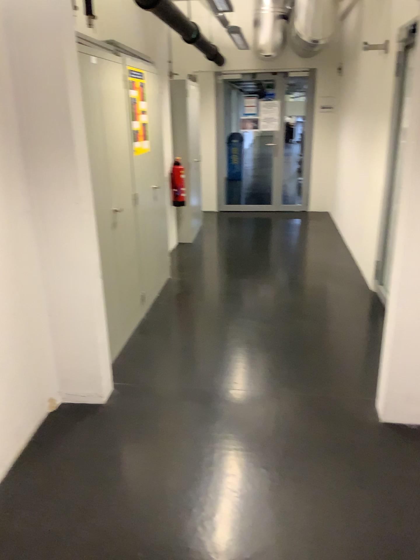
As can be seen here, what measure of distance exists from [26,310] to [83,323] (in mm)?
311

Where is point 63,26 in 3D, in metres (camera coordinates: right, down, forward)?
(-0.64, -1.08, 2.04)

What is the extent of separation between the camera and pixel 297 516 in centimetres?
189

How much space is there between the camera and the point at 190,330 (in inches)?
137

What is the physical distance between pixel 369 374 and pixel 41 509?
6.40 feet

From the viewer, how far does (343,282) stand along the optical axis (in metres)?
4.34

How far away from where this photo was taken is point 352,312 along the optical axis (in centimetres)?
372

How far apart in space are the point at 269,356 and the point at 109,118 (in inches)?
72.5

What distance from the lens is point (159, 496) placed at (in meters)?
2.02

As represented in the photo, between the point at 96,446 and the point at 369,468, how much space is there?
4.29 feet

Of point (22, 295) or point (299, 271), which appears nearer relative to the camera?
point (22, 295)

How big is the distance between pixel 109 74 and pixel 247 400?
2143mm

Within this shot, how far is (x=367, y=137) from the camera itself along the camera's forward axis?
14.3ft

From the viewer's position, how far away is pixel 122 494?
6.66ft

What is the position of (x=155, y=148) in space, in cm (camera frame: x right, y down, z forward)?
(-47, -109, 404)

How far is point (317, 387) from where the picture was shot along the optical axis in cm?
274

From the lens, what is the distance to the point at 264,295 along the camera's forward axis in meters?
4.11

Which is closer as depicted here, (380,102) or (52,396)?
(52,396)

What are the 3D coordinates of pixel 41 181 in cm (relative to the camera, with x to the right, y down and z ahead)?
(-81, -45, 225)

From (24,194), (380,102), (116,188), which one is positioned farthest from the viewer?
(380,102)

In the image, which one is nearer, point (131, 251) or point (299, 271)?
point (131, 251)

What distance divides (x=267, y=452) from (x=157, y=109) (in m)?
3.07

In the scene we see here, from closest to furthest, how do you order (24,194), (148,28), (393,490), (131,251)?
(393,490), (24,194), (131,251), (148,28)
